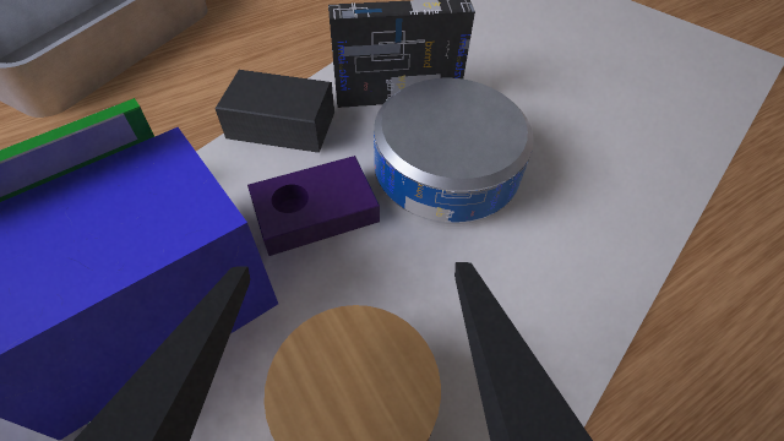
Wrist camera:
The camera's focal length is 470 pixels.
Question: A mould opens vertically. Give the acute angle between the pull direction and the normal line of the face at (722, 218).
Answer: Approximately 0 degrees.

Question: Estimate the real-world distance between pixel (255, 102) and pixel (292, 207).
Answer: Approximately 3 inches.

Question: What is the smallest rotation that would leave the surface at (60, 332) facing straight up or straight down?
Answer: Approximately 90 degrees.

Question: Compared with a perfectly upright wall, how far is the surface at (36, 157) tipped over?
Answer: Approximately 11 degrees.

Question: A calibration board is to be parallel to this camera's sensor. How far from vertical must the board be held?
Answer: Approximately 54 degrees.

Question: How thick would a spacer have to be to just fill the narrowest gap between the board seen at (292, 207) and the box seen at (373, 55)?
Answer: Approximately 2 inches.

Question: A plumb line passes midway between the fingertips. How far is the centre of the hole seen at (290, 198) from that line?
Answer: Approximately 4 inches.

